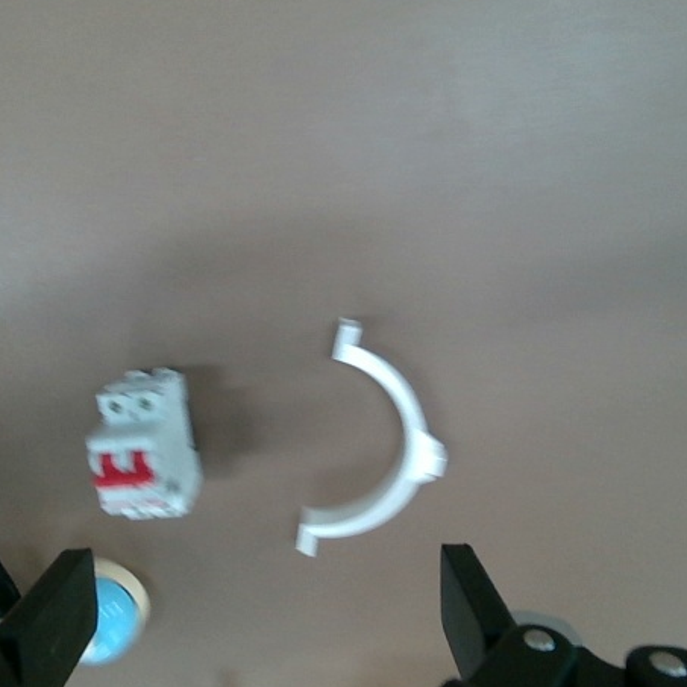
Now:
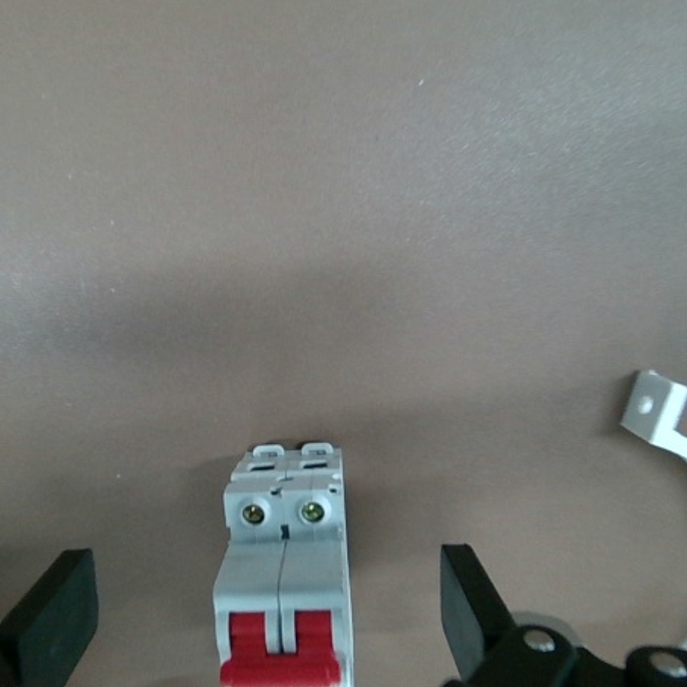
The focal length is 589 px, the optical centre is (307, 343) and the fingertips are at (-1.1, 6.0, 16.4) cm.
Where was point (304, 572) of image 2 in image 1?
[137, 432]
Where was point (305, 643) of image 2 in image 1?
[138, 466]
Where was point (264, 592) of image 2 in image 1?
[112, 440]
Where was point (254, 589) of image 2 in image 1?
[107, 438]
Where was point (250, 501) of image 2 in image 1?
[113, 399]
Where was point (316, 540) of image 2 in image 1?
[148, 419]
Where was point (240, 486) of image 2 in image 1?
[110, 392]
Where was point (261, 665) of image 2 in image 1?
[116, 477]
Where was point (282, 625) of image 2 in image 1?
[126, 459]
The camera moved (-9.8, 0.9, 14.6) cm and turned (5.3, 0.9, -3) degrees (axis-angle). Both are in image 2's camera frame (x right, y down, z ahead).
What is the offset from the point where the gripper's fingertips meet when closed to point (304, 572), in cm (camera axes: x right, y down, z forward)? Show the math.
In image 1: (137, 432)
Lens distortion: small
Without the rotation = (137, 432) rotated by (-5.3, -0.9, 3) degrees = (118, 480)
Parallax in x = 118 − 304 = -186 px
Pixels from centre = 118 − 307 = -189 px
Depth = (focal length × move right − pixels from centre × move ahead) ÷ parallax = (589 × (-9.8) − (-189) × 14.6) ÷ (-186) = (-5772.2 − (-2759.4)) ÷ (-186) = -3012.8 ÷ (-186) = 16.2 cm
Right of the camera = (x − centre x) × depth ÷ focal length = (304 − 307) × 16.2 ÷ 589 = -0.1 cm
Down from the camera = (y − centre y) × depth ÷ focal length = (572 − 343) × 16.2 ÷ 589 = 6.3 cm
Offset = (right, down, depth) − fingertips = (-0.1, 6.3, 16.2) − (-1.1, 6.0, 16.4) = (1.0, 0.3, -0.2) cm
Would closing now pinch that exact spot? yes
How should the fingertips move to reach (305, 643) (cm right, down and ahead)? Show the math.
In image 1: (138, 466)
Lens distortion: small
Without the rotation = (138, 466) rotated by (-5.3, -0.9, 3) degrees = (116, 515)
Parallax in x = 116 − 305 = -189 px
Pixels from centre = 116 − 307 = -191 px
Depth = (focal length × move right − pixels from centre × move ahead) ÷ parallax = (589 × (-9.8) − (-191) × 14.6) ÷ (-189) = (-5772.2 − (-2788.6)) ÷ (-189) = -2983.6 ÷ (-189) = 15.8 cm
Right of the camera = (x − centre x) × depth ÷ focal length = (305 − 307) × 15.8 ÷ 589 = -0.1 cm
Down from the camera = (y − centre y) × depth ÷ focal length = (643 − 343) × 15.8 ÷ 589 = 8.0 cm
Offset = (right, down, depth) − fingertips = (-0.1, 8.0, 15.8) − (-1.1, 6.0, 16.4) = (1.0, 2.0, -0.6) cm
Would closing now pinch that exact spot? no
